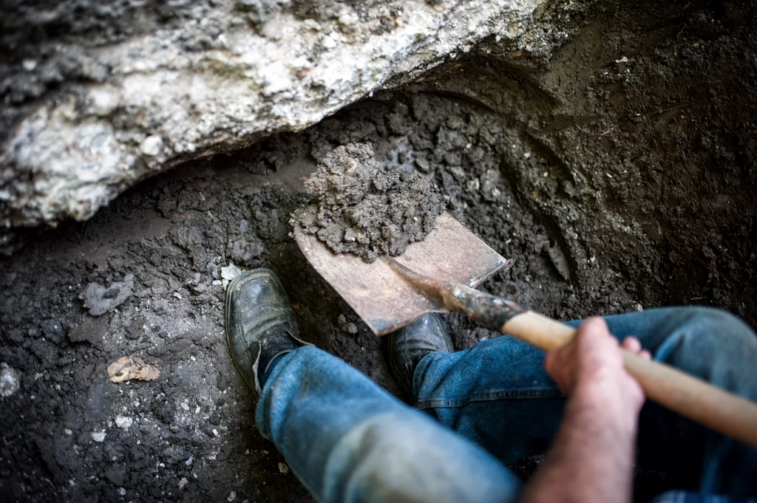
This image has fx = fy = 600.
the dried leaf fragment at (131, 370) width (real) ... 37 millimetres
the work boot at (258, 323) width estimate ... 117 millimetres
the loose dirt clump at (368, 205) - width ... 208 millimetres
